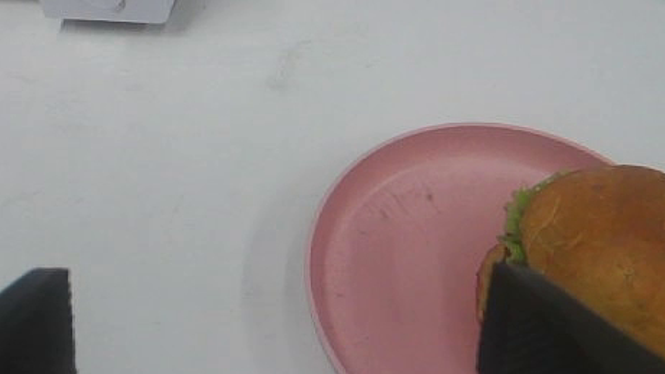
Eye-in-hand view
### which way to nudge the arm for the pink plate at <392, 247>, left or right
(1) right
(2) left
(1)

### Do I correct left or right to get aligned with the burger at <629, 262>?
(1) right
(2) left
(1)

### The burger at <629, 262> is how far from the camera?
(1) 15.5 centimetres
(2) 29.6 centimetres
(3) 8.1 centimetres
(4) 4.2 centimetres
(2)

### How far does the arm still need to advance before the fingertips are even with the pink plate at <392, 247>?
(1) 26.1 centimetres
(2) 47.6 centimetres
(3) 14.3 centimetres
(1)

